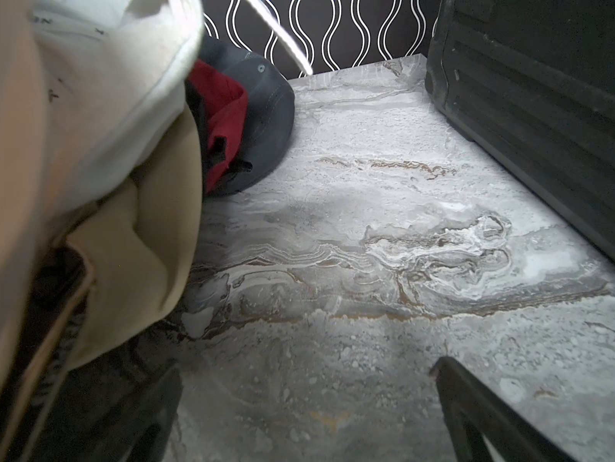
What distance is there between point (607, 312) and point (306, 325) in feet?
0.553

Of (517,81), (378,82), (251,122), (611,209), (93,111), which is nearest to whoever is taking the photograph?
(93,111)

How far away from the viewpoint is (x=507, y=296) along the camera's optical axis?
0.152 m

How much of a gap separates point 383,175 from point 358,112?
0.103 m

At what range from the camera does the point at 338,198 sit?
0.216m

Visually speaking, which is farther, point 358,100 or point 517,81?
point 358,100

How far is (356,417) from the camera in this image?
0.420ft

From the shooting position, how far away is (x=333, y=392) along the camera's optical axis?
135mm

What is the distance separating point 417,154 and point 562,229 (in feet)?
0.383

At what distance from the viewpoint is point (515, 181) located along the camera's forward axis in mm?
202

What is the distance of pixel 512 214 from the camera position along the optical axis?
18.5 cm

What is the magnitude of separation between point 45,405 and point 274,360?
95 millimetres

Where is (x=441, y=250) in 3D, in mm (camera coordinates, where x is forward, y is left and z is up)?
(176, -93, -12)

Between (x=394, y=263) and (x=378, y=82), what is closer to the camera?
(x=394, y=263)

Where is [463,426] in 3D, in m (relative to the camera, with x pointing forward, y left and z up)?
(0.083, -0.050, -0.059)

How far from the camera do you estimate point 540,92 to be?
0.530 feet

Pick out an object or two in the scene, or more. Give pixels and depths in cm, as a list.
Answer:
- cream cap (75, 120): 8.9 cm
- dark cap (263, 112): 25.5 cm

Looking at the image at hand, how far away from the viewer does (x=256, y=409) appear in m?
0.135
